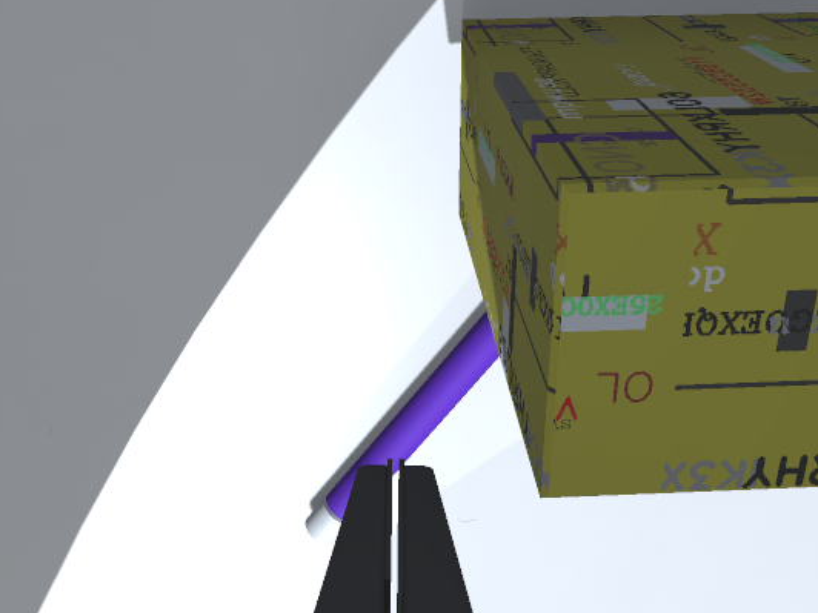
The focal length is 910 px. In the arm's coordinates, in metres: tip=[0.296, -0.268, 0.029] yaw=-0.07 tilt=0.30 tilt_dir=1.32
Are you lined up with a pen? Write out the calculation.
Pen: at (412, 423)
Where the gripper would land: (378, 245)
Offset right in the image ≈ 0.008 m
Offset up in the image ≈ -0.042 m
Image right, in the arm's axes = (cos(yaw), sin(yaw)) = (cos(-0.07), sin(-0.07)) = (0.998, -0.070)
Image up, in the arm's axes = (-sin(yaw), cos(yaw)) = (0.070, 0.998)
Move = offset right × image right + offset up × image up = 0.008 × (0.998, -0.070) + (-0.042) × (0.070, 0.998) = (0.005, -0.042) m
Goal = tip + move = (0.296, -0.268) + (0.005, -0.042) = (0.301, -0.310) m
Distance to move = √(0.005² + (-0.042)²) = 0.042 m
Lined up (within 0.02 m)? 0.042 ≥ 0.02, so no
